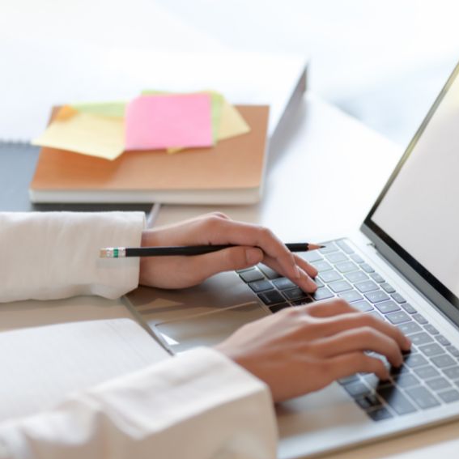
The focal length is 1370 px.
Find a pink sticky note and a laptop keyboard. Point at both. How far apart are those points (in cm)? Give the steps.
Pink sticky note: pixel (168, 121), depth ≈ 129.0 cm
Laptop keyboard: pixel (388, 305), depth ≈ 104.6 cm
Offset across the image ≈ 26.0 cm
Depth offset = 129.0 - 104.6 = 24.4 cm
Straight-line distance = √(offset across the image² + depth offset²) = √(26.0² + 24.4²) = 35.7 cm
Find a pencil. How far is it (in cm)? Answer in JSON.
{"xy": [184, 249], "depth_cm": 105.7}
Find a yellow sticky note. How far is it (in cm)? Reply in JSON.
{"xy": [86, 135], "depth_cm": 125.9}
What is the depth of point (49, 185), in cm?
118.6
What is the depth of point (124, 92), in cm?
136.0
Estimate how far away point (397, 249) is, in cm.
110.0
